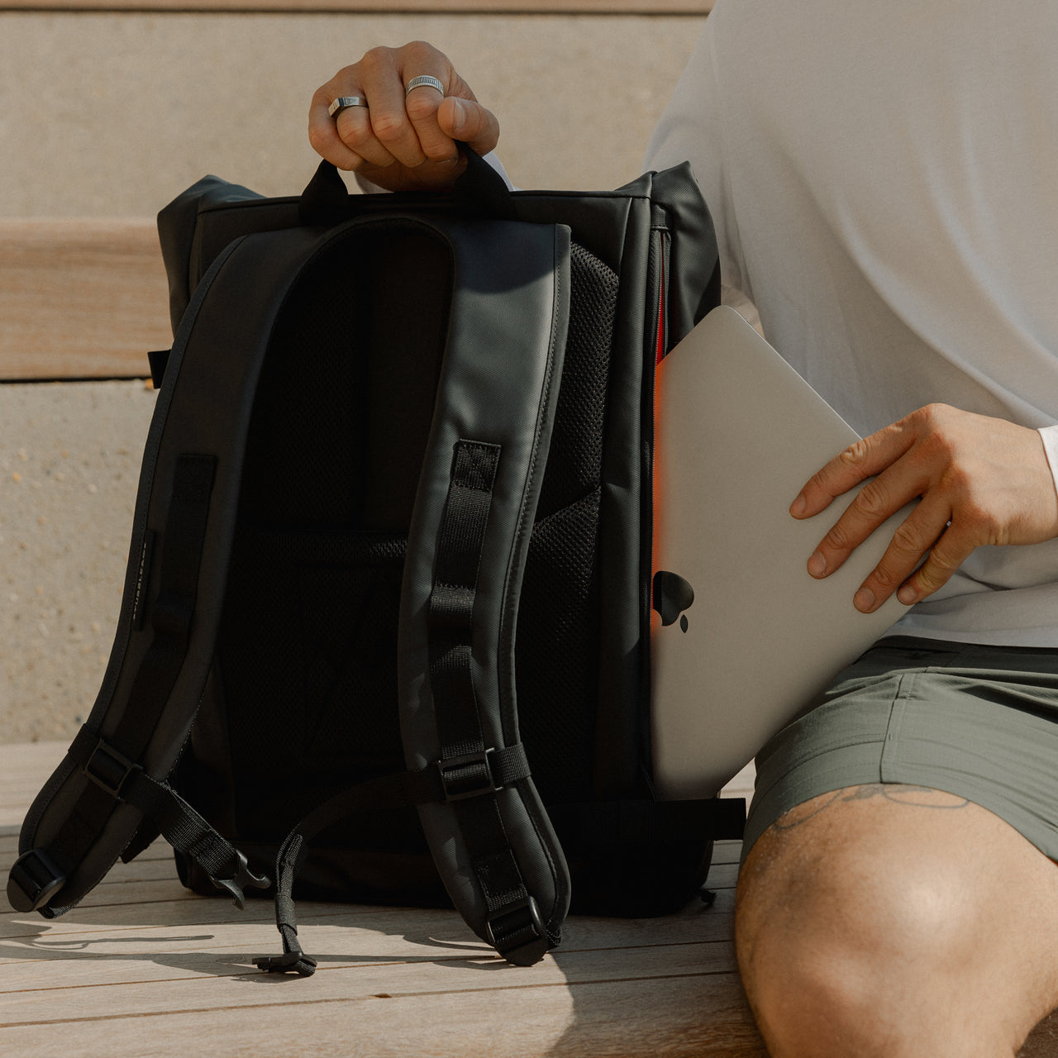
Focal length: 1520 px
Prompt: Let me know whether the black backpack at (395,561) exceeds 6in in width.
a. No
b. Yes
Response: b

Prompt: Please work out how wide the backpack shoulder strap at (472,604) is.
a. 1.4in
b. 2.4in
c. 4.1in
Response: b

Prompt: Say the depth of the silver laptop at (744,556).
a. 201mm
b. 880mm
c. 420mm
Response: b

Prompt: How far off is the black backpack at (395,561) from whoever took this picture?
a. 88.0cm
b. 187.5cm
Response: a

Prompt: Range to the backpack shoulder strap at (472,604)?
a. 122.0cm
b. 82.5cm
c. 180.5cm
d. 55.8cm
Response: b

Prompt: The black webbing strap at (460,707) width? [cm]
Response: 2.3cm

